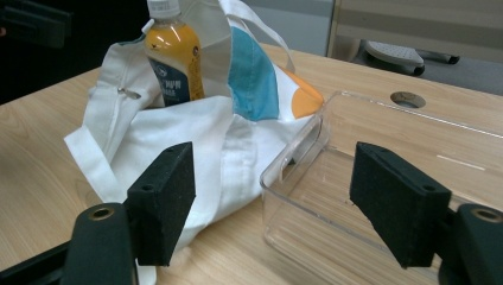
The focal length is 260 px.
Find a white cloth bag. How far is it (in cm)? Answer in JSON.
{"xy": [237, 133], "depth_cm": 24.8}
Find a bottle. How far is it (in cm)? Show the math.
Pixel: (172, 39)
Endpoints: (146, 54), (199, 50)
Span in the image = sqrt((199 - 146)^2 + (54 - 50)^2) = 53 px
Physical span: about 5.6 cm
Distance = focal length * physical span / span in the image = 260 * 5.6 / 53 = 27.5 cm
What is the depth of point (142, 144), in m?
0.30
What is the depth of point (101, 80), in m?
0.34
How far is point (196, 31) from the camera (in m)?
0.37
